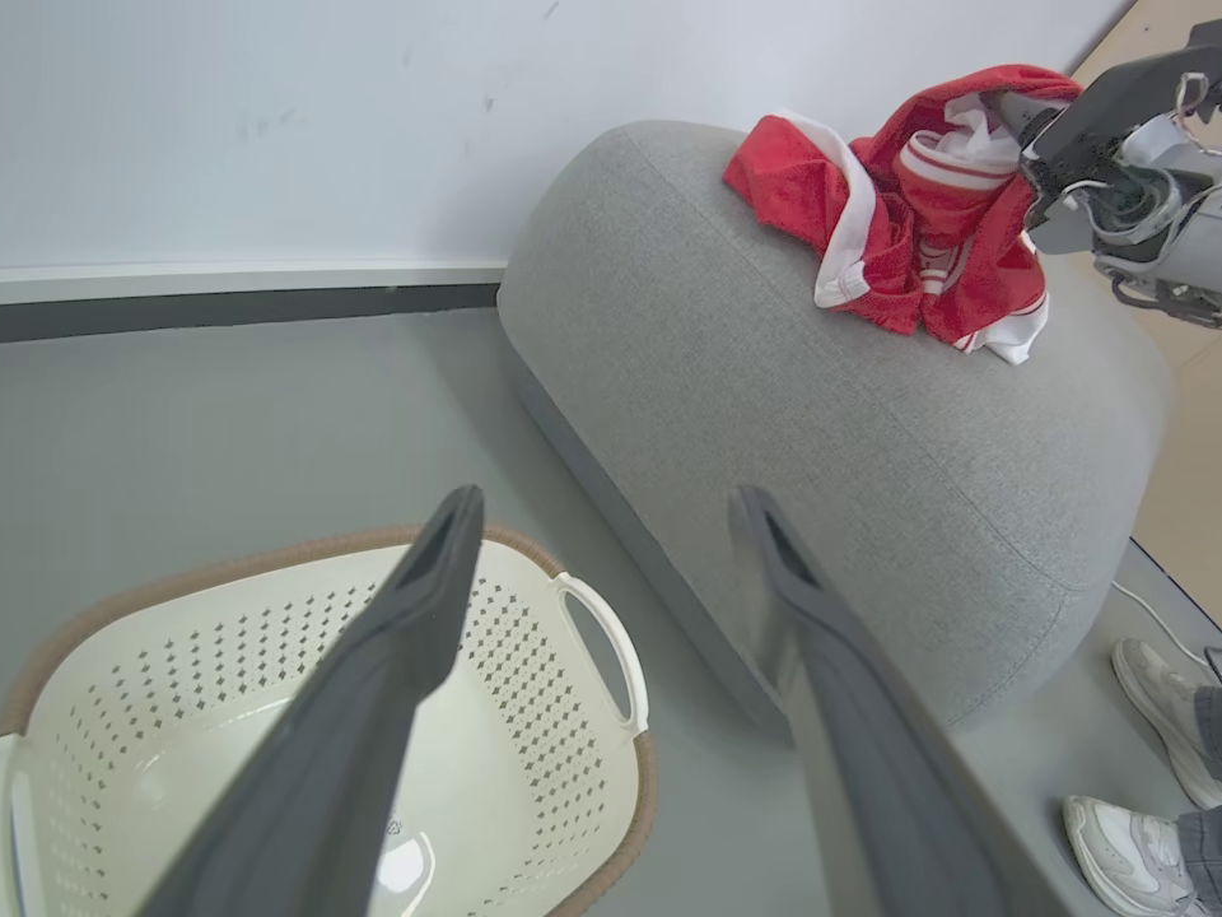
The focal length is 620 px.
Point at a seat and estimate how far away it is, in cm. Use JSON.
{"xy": [740, 382], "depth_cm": 44.7}
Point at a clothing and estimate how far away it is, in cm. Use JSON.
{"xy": [905, 218], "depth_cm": 42.5}
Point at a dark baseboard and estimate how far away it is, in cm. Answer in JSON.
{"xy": [103, 319], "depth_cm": 50.4}
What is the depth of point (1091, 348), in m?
0.609
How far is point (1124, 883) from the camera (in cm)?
60.9
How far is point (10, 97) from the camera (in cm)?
36.1
